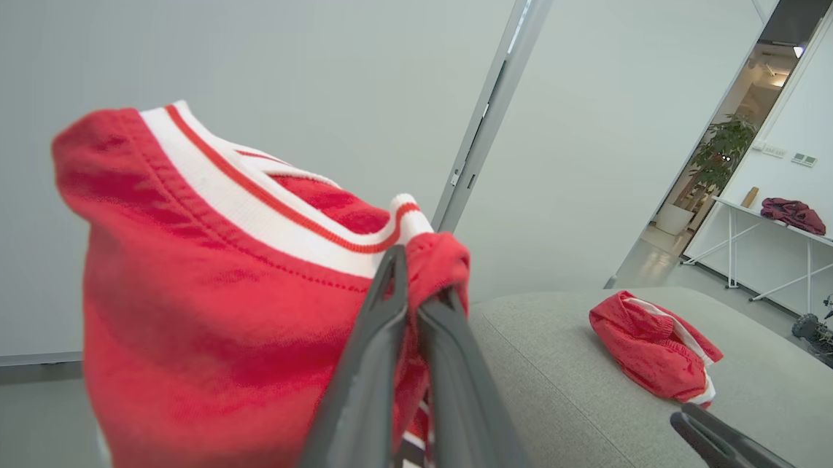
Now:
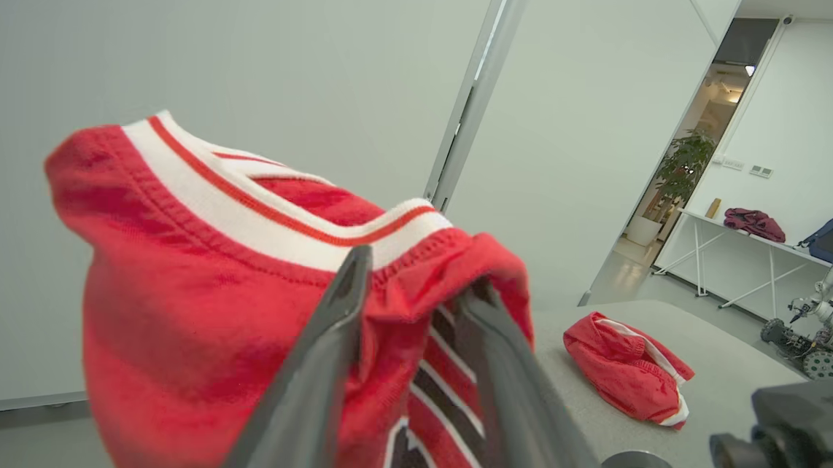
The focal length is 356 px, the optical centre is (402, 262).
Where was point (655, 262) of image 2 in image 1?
[684, 251]
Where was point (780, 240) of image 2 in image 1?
[820, 232]
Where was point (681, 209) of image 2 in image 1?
[716, 197]
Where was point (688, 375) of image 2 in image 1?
[717, 357]
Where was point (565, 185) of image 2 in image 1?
[596, 165]
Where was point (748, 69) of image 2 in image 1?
[796, 50]
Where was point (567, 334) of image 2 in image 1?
[594, 312]
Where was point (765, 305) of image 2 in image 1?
[799, 299]
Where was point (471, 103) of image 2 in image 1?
[501, 81]
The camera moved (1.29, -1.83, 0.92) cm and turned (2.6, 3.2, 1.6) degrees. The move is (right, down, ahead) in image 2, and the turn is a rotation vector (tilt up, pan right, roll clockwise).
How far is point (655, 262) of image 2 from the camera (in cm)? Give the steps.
In image 1: (684, 251)
Lens distortion: small
With the camera's turn undone = (684, 251) rotated by (-2.6, -3.2, -1.6) degrees = (653, 260)
Parallax in x = 653 - 655 = -2 px, too small to triangulate
Depth by eye ≈ 442.9 cm
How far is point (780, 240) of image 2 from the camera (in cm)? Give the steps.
In image 1: (820, 232)
Lens distortion: too large to triangulate
Depth by eye ≈ 349.8 cm
